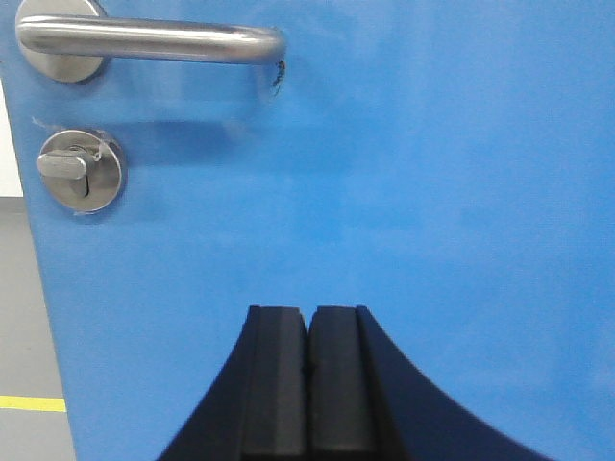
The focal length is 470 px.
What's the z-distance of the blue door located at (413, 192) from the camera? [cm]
Approximately 32.6 cm.
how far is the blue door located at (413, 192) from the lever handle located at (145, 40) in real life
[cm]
Approximately 19.2 cm.
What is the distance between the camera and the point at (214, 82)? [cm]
Approximately 30.6 cm.
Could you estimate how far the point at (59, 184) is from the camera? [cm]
Approximately 31.9 cm.
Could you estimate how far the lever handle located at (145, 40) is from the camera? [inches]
Approximately 8.8 in.
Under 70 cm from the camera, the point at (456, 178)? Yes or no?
Yes.
